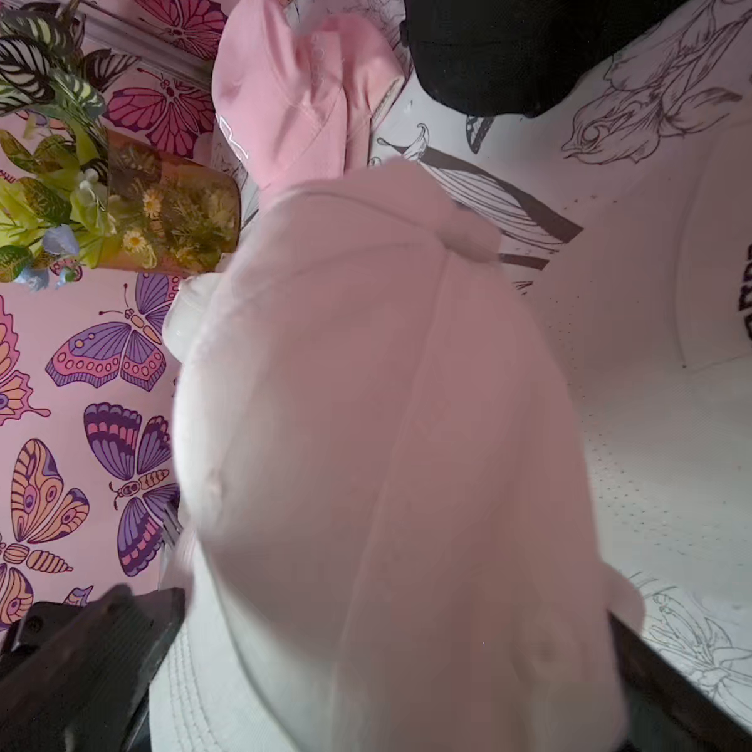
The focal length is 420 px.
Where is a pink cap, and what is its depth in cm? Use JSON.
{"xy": [302, 92], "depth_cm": 32.7}
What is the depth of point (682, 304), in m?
0.176
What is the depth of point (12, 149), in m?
0.512
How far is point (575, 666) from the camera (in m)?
0.074
